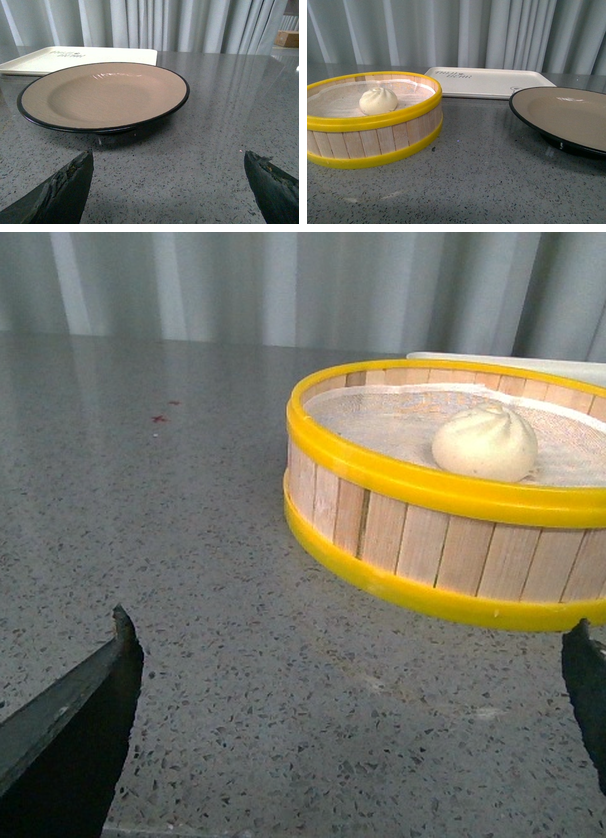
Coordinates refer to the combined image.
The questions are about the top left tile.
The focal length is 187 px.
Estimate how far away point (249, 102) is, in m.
0.330
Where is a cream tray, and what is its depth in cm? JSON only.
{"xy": [37, 60], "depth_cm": 54.4}
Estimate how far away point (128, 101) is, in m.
0.278
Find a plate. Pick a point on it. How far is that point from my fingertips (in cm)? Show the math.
Where the fingertips would meet: pixel (164, 156), depth ≈ 10.0 cm
Plate: pixel (102, 93), depth ≈ 30.3 cm
Forward = object depth − fingertip depth = 30.3 − 10.0 = 20.3 cm
Right of the fingertips ≈ -8.5 cm
Down from the fingertips ≈ -5.7 cm
Straight-line distance = √(forward² + right² + down²) = √(20.3² + (-8.5)² + (-5.7)²) = 22.7 cm
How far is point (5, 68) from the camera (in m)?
0.458
